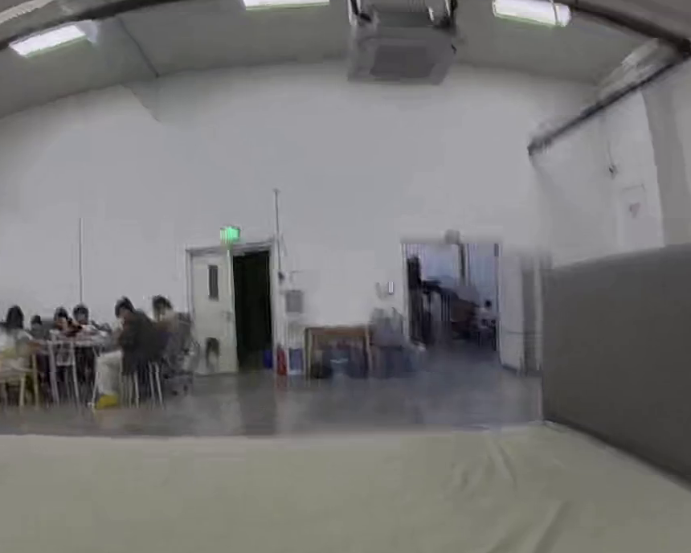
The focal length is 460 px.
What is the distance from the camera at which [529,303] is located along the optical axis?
6.616 m

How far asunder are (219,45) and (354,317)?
16.539 feet

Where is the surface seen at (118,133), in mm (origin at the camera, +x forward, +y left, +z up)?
(7347, 3914, 2711)

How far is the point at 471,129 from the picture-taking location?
7.883 meters

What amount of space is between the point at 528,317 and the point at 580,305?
577.3cm

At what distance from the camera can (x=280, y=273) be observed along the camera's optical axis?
7360 millimetres

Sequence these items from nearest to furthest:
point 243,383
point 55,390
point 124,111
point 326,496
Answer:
point 326,496
point 55,390
point 243,383
point 124,111

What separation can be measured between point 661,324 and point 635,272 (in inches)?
5.90

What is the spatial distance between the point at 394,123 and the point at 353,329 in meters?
3.646

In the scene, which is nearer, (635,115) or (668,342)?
(668,342)

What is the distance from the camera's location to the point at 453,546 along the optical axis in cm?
60.3

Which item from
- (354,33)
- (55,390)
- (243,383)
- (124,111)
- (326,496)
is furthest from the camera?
(124,111)

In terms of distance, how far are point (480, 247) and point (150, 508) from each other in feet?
25.582

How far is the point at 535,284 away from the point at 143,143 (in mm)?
6814

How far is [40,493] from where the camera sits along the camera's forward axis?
0.759m

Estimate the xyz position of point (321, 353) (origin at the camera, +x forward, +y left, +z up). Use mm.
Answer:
(6803, 353, -1148)

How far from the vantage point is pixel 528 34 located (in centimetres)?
681.8

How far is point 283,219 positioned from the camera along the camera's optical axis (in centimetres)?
746.0

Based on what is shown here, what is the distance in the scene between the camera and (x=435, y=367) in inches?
289.81

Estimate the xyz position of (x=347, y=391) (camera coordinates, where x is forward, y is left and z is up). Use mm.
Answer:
(5510, -34, -1402)

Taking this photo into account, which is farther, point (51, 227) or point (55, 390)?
point (51, 227)

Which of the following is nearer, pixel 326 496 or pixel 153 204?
pixel 326 496

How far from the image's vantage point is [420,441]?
1221 mm
